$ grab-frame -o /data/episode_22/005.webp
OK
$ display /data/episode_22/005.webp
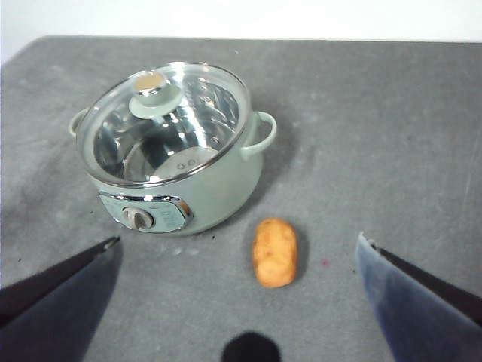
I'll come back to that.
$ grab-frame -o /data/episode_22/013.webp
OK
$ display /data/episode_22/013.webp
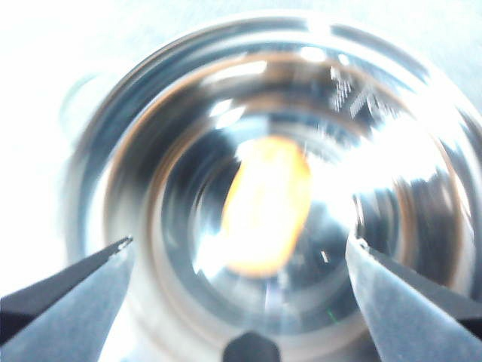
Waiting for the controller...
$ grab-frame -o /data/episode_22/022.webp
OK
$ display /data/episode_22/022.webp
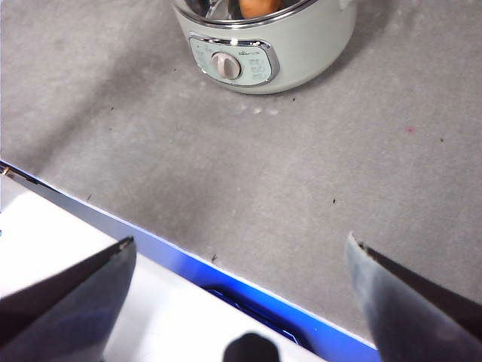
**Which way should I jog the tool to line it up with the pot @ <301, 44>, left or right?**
Right

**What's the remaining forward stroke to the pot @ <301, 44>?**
31.7 cm

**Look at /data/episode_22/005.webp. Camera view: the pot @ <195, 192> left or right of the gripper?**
Left

